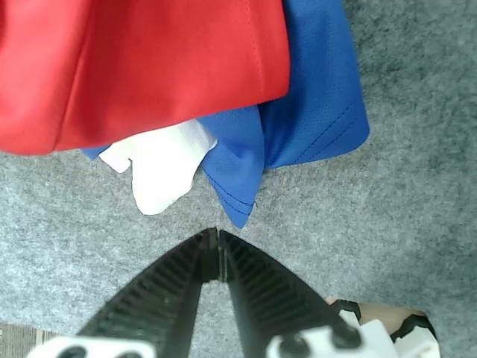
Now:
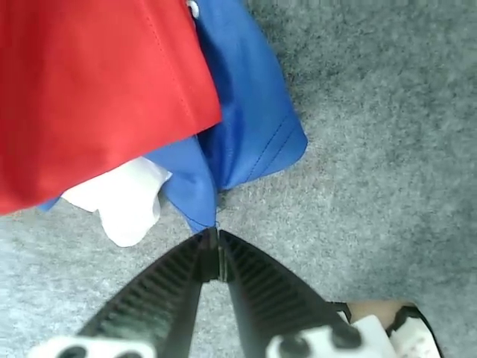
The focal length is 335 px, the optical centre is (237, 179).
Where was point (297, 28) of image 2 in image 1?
[367, 17]
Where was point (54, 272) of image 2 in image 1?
[63, 232]
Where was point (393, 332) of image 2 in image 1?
[398, 338]
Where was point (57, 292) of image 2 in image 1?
[61, 253]
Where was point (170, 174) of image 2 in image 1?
[215, 143]
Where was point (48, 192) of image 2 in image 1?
[114, 135]
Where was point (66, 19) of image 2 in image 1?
out of view
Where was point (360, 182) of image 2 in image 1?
[398, 184]
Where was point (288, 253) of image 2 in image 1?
[312, 246]
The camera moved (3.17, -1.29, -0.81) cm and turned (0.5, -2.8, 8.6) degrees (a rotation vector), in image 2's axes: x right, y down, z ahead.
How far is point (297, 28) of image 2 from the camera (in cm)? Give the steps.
In image 1: (367, 17)
Lens distortion: small
Without the rotation = (367, 17) rotated by (-0.5, 2.8, -8.6) degrees = (359, -1)
Parallax in x = 359 − 297 = 62 px
Pixels from centre = 359 − 237 = 122 px
Depth = (focal length × move right − pixels from centre × move ahead) ÷ parallax = (335 × 3.17 − 122 × (-0.81)) ÷ 62 = (1061.95 − (-98.82)) ÷ 62 = 1160.77 ÷ 62 = 18.7 cm
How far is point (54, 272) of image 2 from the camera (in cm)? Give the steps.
In image 1: (63, 232)
Lens distortion: small
Without the rotation = (63, 232) rotated by (-0.5, 2.8, -8.6) degrees = (93, 257)
Parallax in x = 93 − 54 = 39 px
Pixels from centre = 93 − 237 = -144 px
Depth = (focal length × move right − pixels from centre × move ahead) ÷ parallax = (335 × 3.17 − (-144) × (-0.81)) ÷ 39 = (1061.95 − 116.64) ÷ 39 = 945.31 ÷ 39 = 24.2 cm
